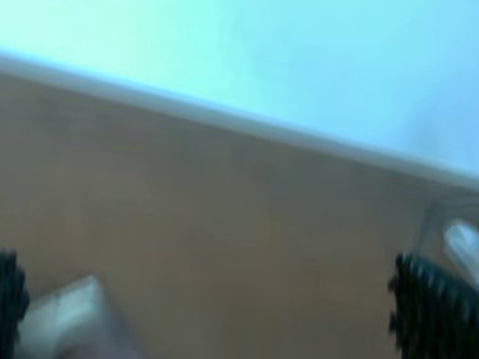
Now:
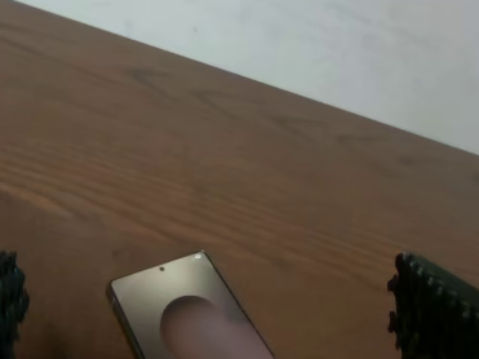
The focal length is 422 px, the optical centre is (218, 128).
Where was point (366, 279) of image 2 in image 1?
[240, 283]
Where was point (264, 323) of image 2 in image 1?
[146, 335]
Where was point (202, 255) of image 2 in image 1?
[94, 282]
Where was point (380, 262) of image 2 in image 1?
[255, 265]
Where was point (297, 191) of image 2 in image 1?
[188, 207]
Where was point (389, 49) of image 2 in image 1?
[279, 63]
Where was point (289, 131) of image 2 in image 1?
[188, 145]
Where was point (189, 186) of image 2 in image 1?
[87, 216]
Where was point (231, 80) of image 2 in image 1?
[136, 97]
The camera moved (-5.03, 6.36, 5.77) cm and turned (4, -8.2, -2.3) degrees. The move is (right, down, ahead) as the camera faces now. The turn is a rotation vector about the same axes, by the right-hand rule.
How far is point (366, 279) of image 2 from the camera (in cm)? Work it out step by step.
In image 1: (240, 283)
Lens distortion: small
Corrected for the turn = (240, 283) rotated by (-4, 8.2, 2.3) degrees = (296, 322)
Parallax in x = 296 − 366 = -70 px
Pixels from centre = 296 − 218 = 78 px
Depth = (focal length × move right − pixels from centre × move ahead) ÷ parallax = (422 × (-5.03) − 78 × 5.77) ÷ (-70) = (-2122.66 − 450.06) ÷ (-70) = -2572.72 ÷ (-70) = 36.8 cm
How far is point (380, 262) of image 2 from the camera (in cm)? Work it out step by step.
In image 1: (255, 265)
Lens distortion: small
Corrected for the turn = (255, 265) rotated by (-4, 8.2, 2.3) degrees = (312, 305)
Parallax in x = 312 − 380 = -68 px
Pixels from centre = 312 − 218 = 94 px
Depth = (focal length × move right − pixels from centre × move ahead) ÷ parallax = (422 × (-5.03) − 94 × 5.77) ÷ (-68) = (-2122.66 − 542.38) ÷ (-68) = -2665.04 ÷ (-68) = 39.2 cm
